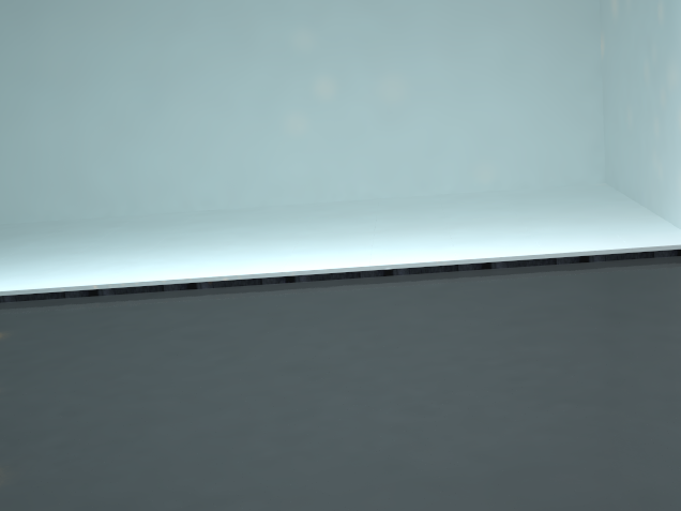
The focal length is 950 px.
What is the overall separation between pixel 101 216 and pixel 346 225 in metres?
2.17

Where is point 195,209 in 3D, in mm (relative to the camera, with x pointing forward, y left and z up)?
(7158, 1073, 345)

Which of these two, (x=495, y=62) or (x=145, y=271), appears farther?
(x=495, y=62)

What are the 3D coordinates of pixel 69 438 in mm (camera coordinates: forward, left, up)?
(3031, 833, -562)

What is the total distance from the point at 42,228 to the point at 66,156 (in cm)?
59

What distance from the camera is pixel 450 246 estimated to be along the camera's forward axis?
5110mm

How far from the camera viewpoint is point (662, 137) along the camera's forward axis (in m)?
5.28

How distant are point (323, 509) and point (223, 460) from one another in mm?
463

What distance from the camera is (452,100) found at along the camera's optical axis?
22.5 ft

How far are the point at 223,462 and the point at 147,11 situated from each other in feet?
16.0

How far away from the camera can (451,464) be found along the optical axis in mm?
2572

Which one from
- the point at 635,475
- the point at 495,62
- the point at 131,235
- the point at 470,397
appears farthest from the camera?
the point at 495,62

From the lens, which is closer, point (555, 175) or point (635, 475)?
point (635, 475)

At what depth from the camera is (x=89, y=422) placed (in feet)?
10.3

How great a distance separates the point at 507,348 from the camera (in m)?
3.50

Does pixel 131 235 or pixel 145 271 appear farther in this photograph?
pixel 131 235

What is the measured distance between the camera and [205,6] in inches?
270

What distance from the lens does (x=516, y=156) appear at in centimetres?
693

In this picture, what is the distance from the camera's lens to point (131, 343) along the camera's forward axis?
158 inches

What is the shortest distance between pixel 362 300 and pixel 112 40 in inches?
140

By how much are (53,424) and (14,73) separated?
4.52 meters

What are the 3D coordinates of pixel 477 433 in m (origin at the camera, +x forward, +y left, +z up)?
(2.76, -0.40, -0.52)

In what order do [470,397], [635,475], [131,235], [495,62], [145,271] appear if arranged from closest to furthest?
1. [635,475]
2. [470,397]
3. [145,271]
4. [131,235]
5. [495,62]
